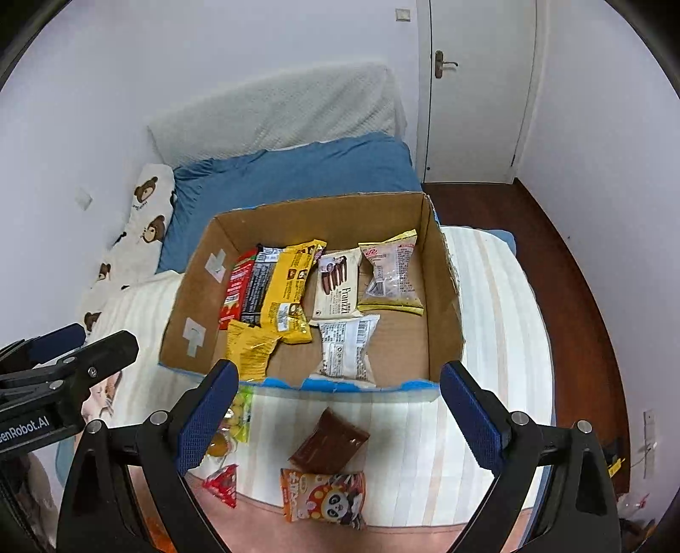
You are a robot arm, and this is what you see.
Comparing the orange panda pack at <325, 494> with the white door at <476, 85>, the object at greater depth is the white door.
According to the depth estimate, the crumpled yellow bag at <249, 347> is 311 millimeters from the camera.
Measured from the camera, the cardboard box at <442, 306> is 272 millimeters away.
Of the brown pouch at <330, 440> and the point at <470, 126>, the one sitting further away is the point at <470, 126>.
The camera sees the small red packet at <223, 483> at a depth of 254 millimeters.
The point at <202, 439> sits 69 millimeters from the camera.
